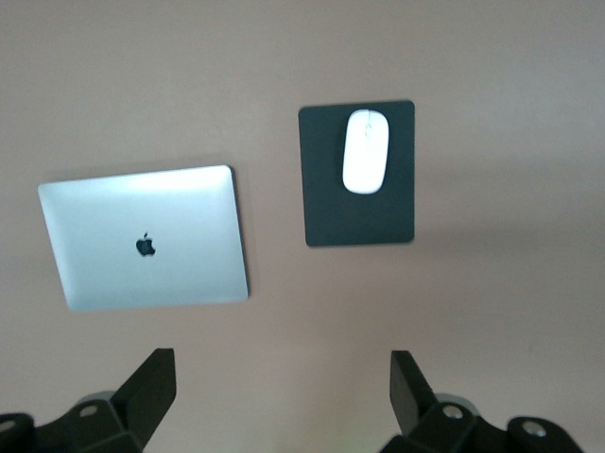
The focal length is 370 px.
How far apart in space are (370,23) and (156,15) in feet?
0.964

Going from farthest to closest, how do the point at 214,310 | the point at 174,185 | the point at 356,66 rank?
the point at 214,310
the point at 174,185
the point at 356,66

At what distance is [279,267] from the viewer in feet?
1.887

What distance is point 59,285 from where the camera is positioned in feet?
1.964

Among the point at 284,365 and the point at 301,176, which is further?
the point at 284,365

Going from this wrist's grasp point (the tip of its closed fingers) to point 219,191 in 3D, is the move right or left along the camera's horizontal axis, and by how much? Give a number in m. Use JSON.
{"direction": "left", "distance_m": 0.116}

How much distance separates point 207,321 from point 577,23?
0.681 meters

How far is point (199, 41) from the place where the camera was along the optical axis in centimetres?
50.6

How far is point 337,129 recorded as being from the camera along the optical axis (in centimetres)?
52.5

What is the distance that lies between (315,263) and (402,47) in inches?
13.08

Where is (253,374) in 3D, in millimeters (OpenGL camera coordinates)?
(-88, -244, -620)

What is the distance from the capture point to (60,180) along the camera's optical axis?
22.01 inches

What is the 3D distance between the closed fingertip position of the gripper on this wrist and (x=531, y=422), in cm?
9.8

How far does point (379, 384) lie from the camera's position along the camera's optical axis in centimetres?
61.4

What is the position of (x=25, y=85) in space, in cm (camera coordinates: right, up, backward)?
(-40.7, 21.2, -53.0)

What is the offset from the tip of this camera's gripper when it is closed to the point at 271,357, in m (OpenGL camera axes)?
(-0.046, -0.150, -0.447)

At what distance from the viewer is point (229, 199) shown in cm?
54.4

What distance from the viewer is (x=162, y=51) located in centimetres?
51.1

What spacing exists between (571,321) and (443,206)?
282 mm

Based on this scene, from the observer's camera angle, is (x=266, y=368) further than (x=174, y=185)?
Yes

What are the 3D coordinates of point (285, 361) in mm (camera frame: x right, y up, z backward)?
(-34, -220, -612)

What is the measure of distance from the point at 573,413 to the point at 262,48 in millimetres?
764

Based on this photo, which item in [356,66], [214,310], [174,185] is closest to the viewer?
[356,66]

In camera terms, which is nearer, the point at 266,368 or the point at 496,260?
the point at 496,260

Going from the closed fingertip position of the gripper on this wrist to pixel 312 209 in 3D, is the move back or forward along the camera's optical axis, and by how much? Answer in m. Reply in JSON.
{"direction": "forward", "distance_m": 0.388}

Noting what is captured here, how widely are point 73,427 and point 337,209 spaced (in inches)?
18.66

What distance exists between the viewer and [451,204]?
54.1cm
